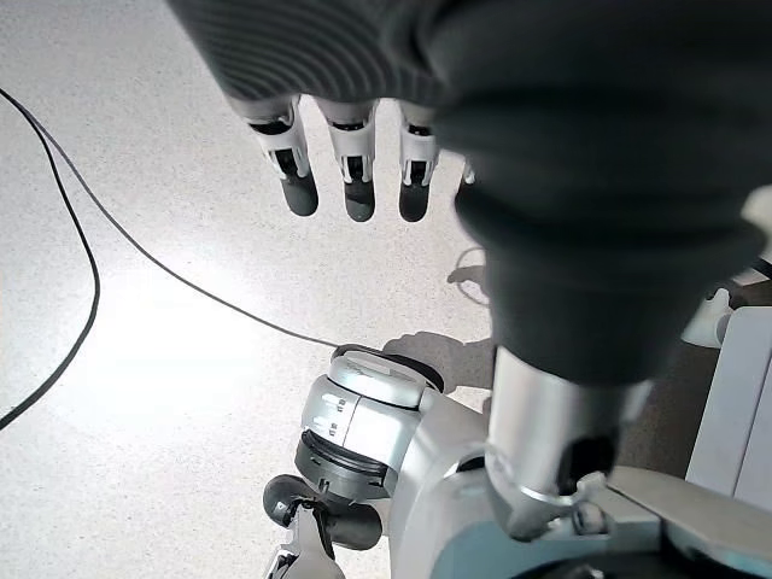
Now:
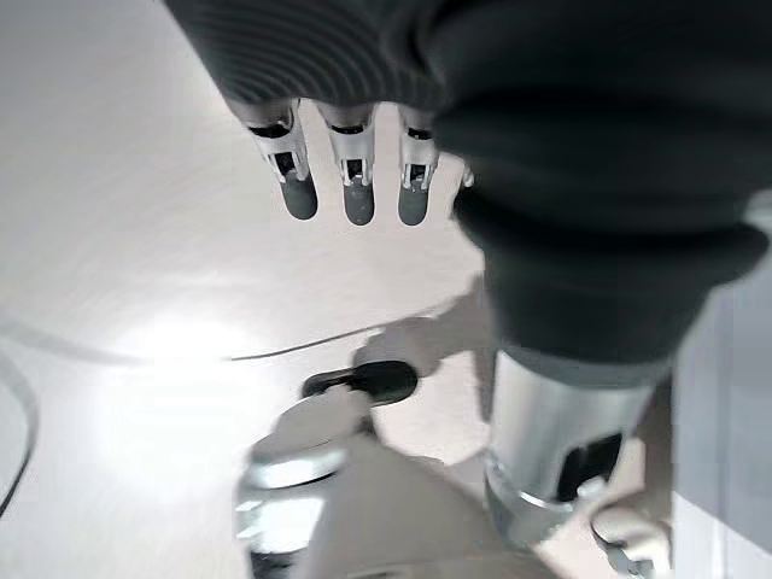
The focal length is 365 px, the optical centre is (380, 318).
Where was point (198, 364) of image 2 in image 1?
[256, 294]
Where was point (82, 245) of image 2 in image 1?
[203, 154]
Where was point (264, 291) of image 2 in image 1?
[339, 254]
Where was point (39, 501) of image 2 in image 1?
[62, 358]
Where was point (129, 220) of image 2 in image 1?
[252, 149]
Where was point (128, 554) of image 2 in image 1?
[118, 440]
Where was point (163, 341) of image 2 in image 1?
[235, 262]
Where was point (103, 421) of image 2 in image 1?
[152, 310]
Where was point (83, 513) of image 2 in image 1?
[96, 385]
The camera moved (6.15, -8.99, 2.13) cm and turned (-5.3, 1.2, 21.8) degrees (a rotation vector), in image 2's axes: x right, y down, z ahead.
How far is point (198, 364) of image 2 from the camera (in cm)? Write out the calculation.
Same point in image 1: (256, 294)
Lens distortion: small
Without the rotation = (256, 294) rotated by (5.3, -1.2, -21.8) degrees = (241, 310)
Disparity in y = 310 − 364 = -54 px
Pixels from centre = 310 − 318 = -8 px
Depth = (focal length × move down − pixels from centre × move ahead) / disparity = (365 × (-8.99) − (-8) × 2.13) / (-54) = (-3281.35 − (-17.04)) / (-54) = -3264.31 / (-54) = 60.5 cm
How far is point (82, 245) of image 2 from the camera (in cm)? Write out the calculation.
Same point in image 1: (203, 154)
Lens distortion: small
Without the rotation = (203, 154) rotated by (5.3, -1.2, -21.8) degrees = (129, 195)
Disparity in y = 195 − 245 = -50 px
Pixels from centre = 195 − 318 = -123 px
Depth = (focal length × move down − pixels from centre × move ahead) / disparity = (365 × (-8.99) − (-123) × 2.13) / (-50) = (-3281.35 − (-261.99)) / (-50) = -3019.36 / (-50) = 60.4 cm
